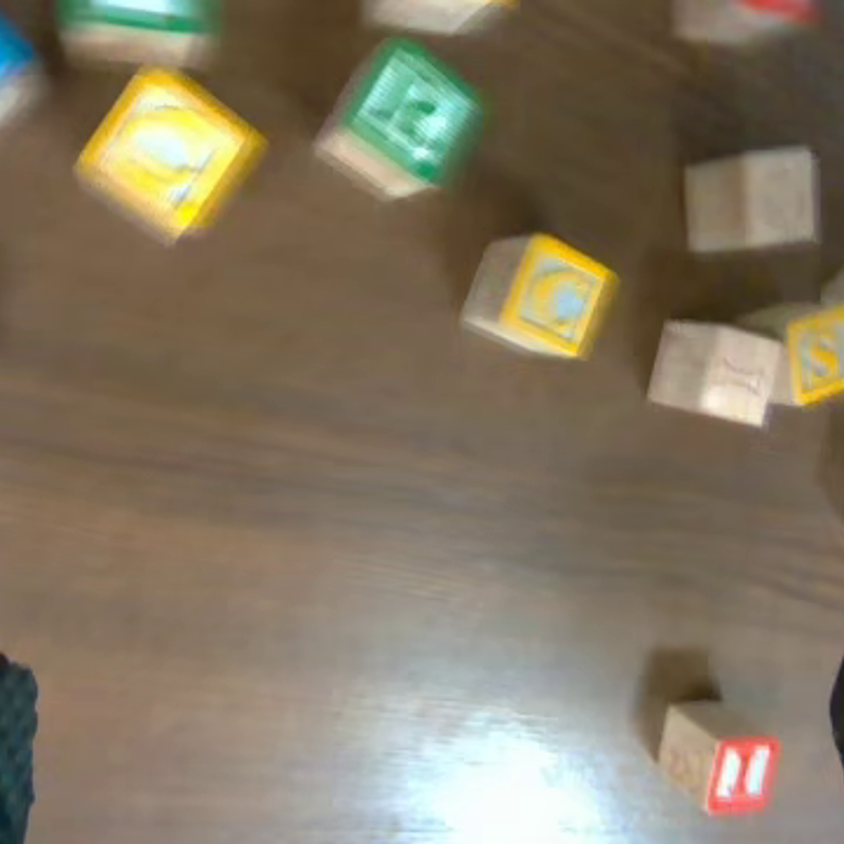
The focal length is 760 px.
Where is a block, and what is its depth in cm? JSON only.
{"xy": [404, 125], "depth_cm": 21.2}
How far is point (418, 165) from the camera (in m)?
0.21
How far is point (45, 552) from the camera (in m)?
0.23
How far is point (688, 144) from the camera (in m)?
0.28
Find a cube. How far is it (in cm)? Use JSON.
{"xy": [749, 191], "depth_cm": 25.4}
